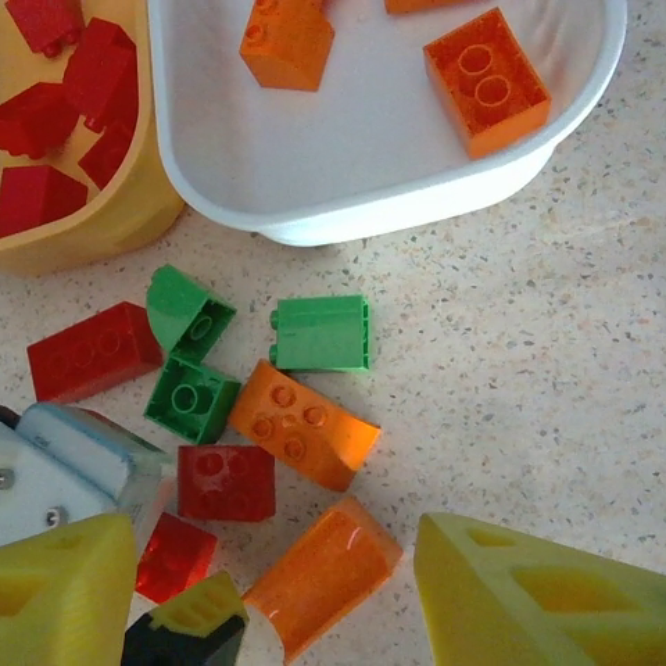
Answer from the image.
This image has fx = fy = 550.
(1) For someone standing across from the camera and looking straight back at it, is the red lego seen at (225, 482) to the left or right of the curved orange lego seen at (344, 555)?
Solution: right
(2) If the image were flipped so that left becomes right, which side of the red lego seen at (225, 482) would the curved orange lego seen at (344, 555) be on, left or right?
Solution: left
